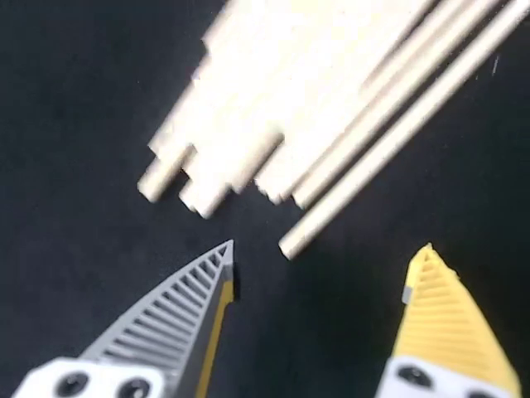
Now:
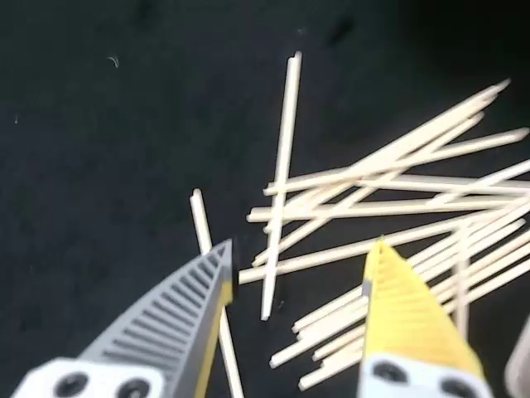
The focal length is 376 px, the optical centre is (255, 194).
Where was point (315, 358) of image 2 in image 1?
[300, 205]
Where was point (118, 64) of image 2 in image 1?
out of view
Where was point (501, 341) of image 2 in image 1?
out of view
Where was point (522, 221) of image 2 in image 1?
out of view
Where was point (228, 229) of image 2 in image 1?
[125, 93]
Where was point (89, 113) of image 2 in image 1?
out of view
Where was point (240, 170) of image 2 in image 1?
[116, 16]
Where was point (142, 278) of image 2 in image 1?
[36, 203]
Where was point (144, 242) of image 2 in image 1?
[26, 159]
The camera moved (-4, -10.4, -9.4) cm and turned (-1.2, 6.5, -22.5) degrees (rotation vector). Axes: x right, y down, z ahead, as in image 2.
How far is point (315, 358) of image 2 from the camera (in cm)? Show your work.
In image 1: (300, 205)
Lens distortion: small
With the camera's turn undone = (300, 205) rotated by (1.2, -6.5, 22.5) degrees = (252, 205)
Disparity in y = 205 − 358 = -153 px
Pixels from centre = 205 − 194 = 11 px
Depth = (focal length × move down − pixels from centre × move ahead) ÷ disparity = (376 × (-10.4) − 11 × (-9.4)) ÷ (-153) = (-3910.4 − (-103.4)) ÷ (-153) = -3807 ÷ (-153) = 24.9 cm
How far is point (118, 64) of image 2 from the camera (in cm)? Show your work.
In image 1: out of view, so can't triangulate
Depth ≈ 29.8 cm
